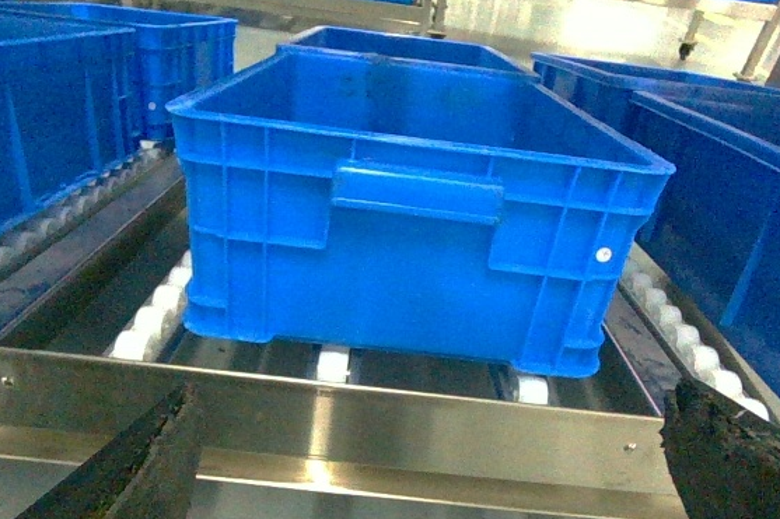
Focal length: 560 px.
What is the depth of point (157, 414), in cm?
9.1
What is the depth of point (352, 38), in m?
1.018
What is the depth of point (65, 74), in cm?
61.4
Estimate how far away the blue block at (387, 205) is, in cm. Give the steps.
Actual size ≈ 29.1 cm
Opposite edges: (188, 184), (633, 233)
Size in pixels = √((633 - 188)² + (233 - 184)²) = 448 px
Depth = focal length · actual size / size in pixels = 560 · 29.1 / 448 = 36.4 cm
